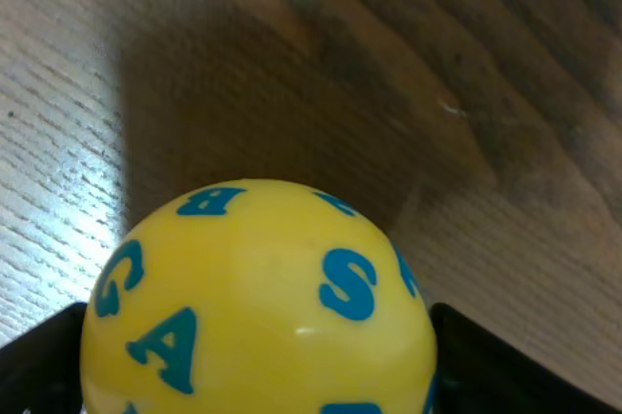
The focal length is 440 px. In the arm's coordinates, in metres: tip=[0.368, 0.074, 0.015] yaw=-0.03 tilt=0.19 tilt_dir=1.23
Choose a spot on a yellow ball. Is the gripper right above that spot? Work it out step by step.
Yellow ball: at (257, 317)
Spot straight below the gripper: (243, 268)
Gap right in the image ≈ 0.000 m
Gap up in the image ≈ 0.022 m (measured parallel to the ground, though from here the point appears below the landing spot)
Image right, in the arm's axes = (cos(yaw), sin(yaw)) = (cos(-0.03), sin(-0.03)) = (1.000, -0.030)
Image up, in the arm's axes = (-sin(yaw), cos(yaw)) = (0.030, 1.000)
Move = gap right * image right + gap up * image up = 0.000 * (1.000, -0.030) + 0.022 * (0.030, 1.000) = (0.001, 0.022) m
Goal = tip + move = (0.368, 0.074) + (0.001, 0.022) = (0.369, 0.096) m
Length of the move = sqrt(0.001^2 + 0.022^2) = 0.022 m
Lined up (within 0.02 m)? 0.022 >= 0.02, so no
